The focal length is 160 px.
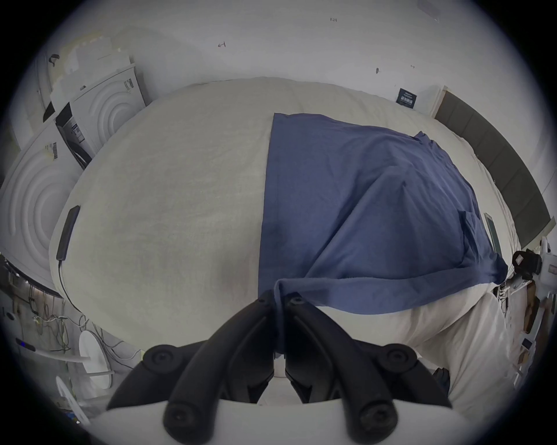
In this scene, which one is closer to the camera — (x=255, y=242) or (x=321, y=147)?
(x=255, y=242)

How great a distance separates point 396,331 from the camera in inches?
6.03

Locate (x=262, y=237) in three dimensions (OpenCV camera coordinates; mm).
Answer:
(-20, 17, 208)

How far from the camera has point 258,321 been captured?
0.072 meters

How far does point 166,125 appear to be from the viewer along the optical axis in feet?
1.252

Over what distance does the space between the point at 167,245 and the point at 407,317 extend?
1.151 feet

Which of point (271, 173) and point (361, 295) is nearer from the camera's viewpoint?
point (361, 295)

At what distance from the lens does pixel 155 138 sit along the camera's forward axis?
1.132ft

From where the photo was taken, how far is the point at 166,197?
237mm

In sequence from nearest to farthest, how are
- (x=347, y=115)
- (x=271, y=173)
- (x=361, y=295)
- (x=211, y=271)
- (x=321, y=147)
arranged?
1. (x=361, y=295)
2. (x=211, y=271)
3. (x=271, y=173)
4. (x=321, y=147)
5. (x=347, y=115)

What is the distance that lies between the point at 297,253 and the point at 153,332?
21.8cm

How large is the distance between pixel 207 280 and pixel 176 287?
0.044 m

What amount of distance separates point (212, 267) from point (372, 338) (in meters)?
0.221

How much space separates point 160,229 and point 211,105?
47.0 cm

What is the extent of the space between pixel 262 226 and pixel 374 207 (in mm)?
170

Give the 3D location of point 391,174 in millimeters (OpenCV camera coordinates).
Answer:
(211, -93, 256)

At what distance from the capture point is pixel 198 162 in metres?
0.278

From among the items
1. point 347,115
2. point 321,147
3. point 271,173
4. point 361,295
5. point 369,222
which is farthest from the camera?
point 347,115

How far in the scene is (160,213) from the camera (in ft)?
0.727

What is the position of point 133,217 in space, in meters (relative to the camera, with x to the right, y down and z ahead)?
(-0.254, -0.010, 0.216)

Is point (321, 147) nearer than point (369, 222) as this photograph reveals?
No

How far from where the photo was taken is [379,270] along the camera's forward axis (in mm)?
182

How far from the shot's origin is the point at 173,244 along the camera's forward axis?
198 millimetres
